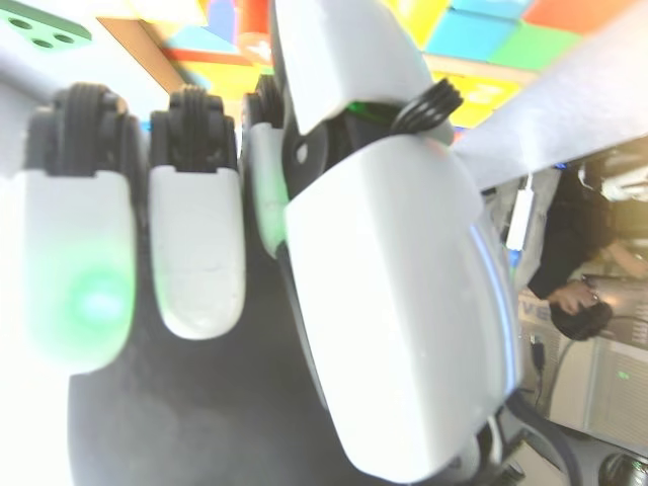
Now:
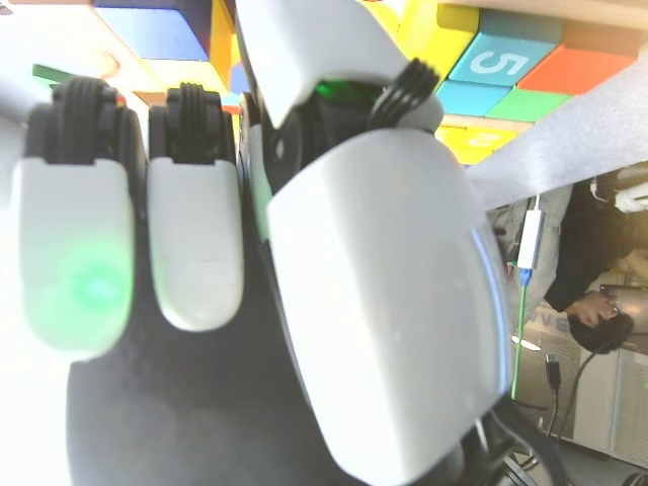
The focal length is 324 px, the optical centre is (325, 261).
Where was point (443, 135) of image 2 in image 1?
hidden
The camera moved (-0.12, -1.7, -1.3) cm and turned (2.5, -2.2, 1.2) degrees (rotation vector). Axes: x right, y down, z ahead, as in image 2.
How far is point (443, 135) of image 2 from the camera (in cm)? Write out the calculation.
Same point in image 1: hidden, so can't triangulate
Depth ≈ 19.9 cm
